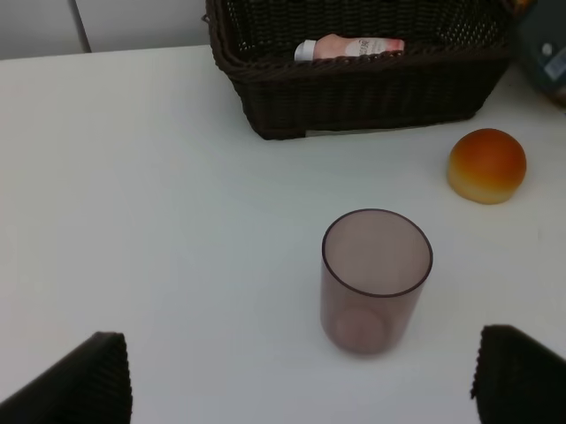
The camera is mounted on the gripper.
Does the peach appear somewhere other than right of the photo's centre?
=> no
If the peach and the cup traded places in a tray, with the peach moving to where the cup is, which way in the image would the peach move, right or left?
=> left
